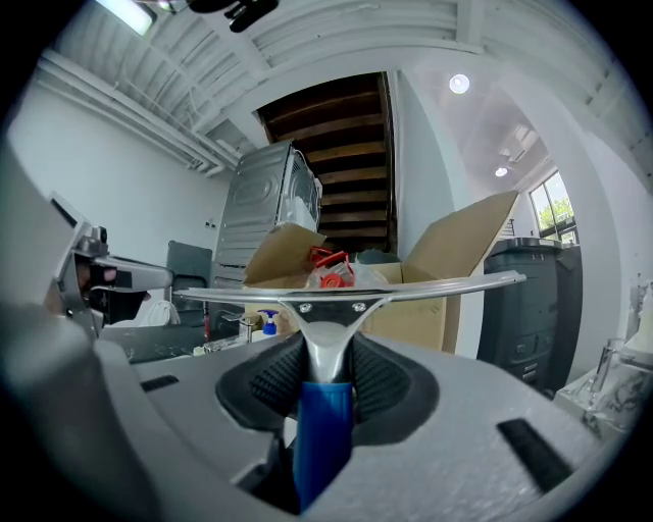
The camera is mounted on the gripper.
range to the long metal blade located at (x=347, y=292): 12.4 cm.
